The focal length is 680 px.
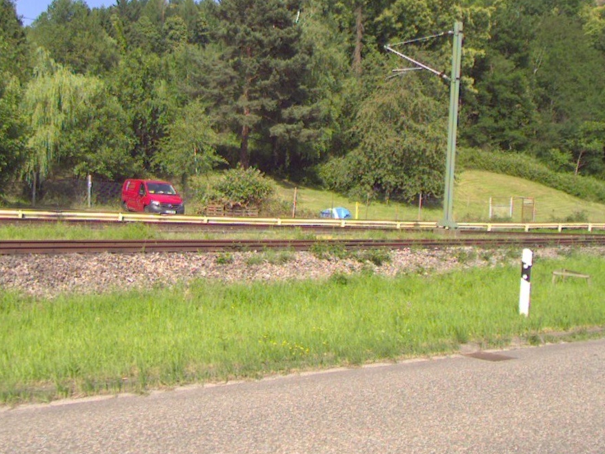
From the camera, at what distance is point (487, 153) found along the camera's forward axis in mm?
85366

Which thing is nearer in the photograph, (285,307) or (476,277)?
(285,307)

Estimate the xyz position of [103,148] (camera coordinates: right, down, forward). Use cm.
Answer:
(-1120, -426, 3705)

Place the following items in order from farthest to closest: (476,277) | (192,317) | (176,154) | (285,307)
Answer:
(176,154)
(476,277)
(285,307)
(192,317)

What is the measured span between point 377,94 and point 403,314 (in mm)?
48108

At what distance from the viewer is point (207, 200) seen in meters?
36.7

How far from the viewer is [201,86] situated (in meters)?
51.4

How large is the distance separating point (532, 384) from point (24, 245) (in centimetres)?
821

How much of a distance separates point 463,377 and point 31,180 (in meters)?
30.5

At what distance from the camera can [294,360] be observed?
7.46 meters

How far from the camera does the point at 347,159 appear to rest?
56475 millimetres

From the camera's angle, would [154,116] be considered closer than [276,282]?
No

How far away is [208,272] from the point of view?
1198cm

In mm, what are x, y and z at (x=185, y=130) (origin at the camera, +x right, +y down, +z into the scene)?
(-7234, -5725, 41388)

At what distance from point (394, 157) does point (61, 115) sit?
3016cm

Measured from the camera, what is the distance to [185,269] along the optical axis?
468 inches

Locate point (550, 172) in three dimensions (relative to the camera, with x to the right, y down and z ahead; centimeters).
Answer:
(2684, -581, 8206)

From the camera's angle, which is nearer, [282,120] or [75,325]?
[75,325]

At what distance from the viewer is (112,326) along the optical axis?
26.3 ft

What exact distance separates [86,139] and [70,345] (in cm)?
3344

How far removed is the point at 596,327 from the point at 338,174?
45.3m

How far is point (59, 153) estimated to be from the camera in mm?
36214

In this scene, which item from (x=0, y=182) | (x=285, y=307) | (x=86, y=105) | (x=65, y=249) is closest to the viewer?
(x=285, y=307)
